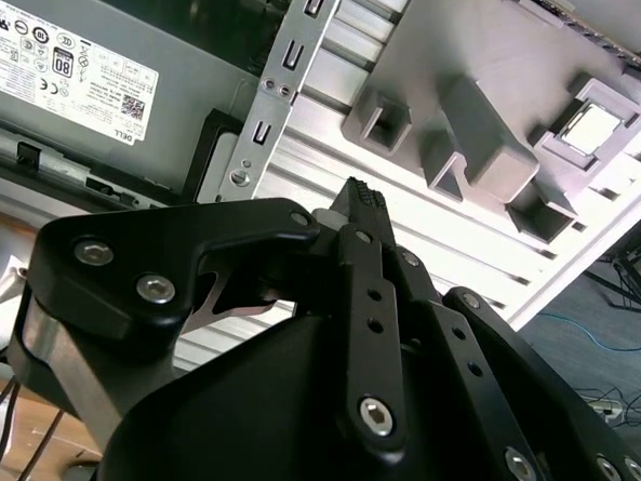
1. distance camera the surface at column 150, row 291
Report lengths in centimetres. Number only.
7.4
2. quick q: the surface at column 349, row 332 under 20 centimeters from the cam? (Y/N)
Y
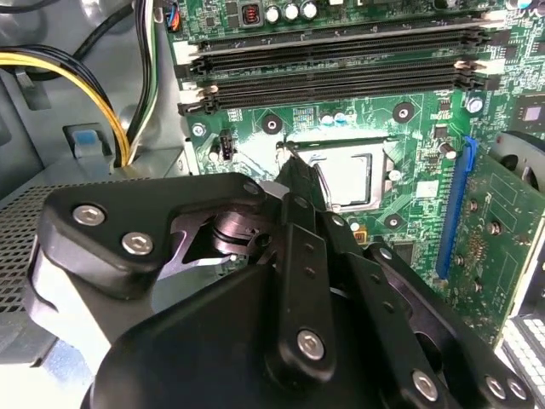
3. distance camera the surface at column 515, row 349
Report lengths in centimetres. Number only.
23.5
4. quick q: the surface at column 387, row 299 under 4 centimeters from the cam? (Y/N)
N
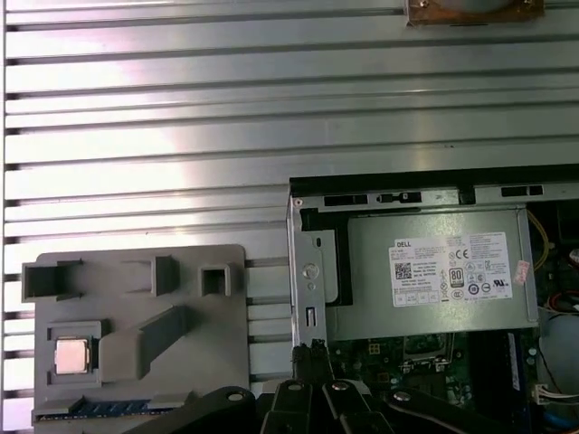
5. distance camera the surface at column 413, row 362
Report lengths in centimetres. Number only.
35.6
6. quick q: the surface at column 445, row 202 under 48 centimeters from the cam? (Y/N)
Y
